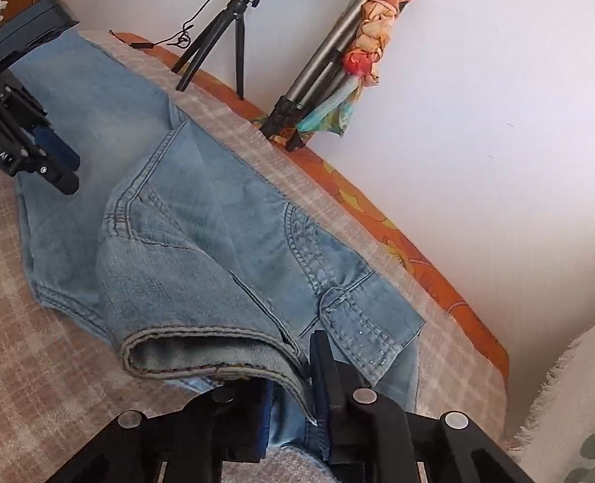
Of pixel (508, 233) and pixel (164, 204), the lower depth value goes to pixel (164, 204).
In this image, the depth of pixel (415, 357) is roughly 0.253 m.
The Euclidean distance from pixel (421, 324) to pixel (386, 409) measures 0.243 m.
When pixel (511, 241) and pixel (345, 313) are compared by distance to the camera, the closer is pixel (345, 313).
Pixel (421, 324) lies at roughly 0.286 m from the camera.
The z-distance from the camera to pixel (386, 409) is 0.069 m.
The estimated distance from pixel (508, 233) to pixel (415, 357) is 0.249 m.
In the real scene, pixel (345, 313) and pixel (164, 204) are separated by 0.178 m, point to point.
